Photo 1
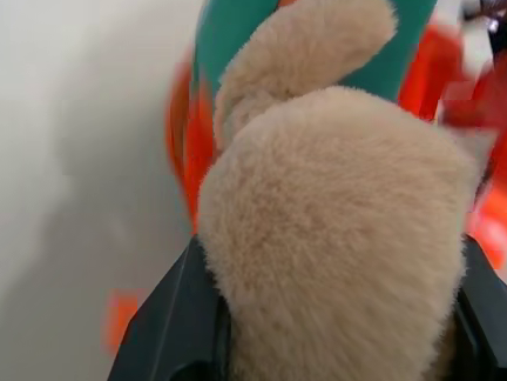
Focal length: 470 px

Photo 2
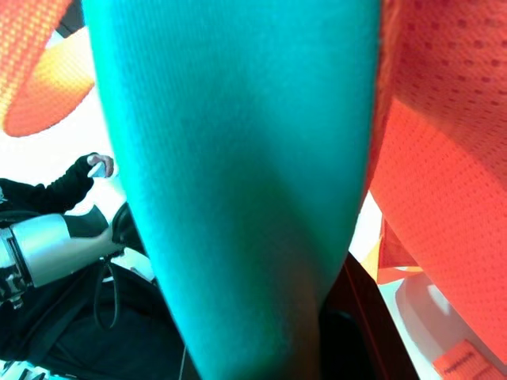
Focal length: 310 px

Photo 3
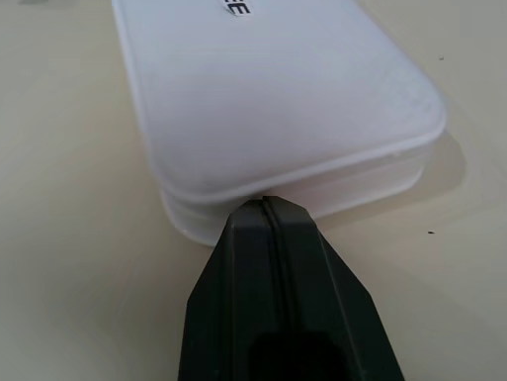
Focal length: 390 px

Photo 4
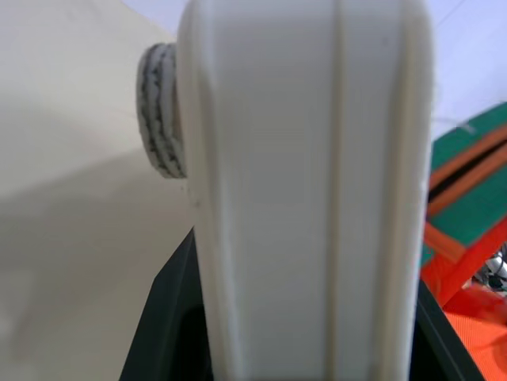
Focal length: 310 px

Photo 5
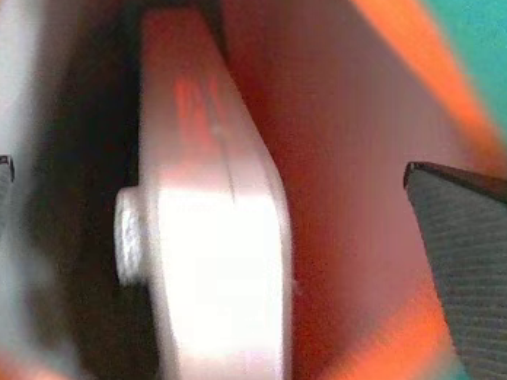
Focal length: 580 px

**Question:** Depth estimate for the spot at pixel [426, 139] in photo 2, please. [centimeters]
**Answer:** 8.6

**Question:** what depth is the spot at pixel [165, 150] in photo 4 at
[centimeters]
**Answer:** 6.3

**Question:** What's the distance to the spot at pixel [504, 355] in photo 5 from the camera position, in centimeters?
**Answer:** 8.2

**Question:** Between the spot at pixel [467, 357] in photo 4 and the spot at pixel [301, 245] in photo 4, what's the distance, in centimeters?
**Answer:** 4.0

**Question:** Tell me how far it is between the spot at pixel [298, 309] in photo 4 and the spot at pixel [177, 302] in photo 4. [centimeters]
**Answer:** 2.4

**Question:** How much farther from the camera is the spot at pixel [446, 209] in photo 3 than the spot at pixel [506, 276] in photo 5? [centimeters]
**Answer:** 3.4

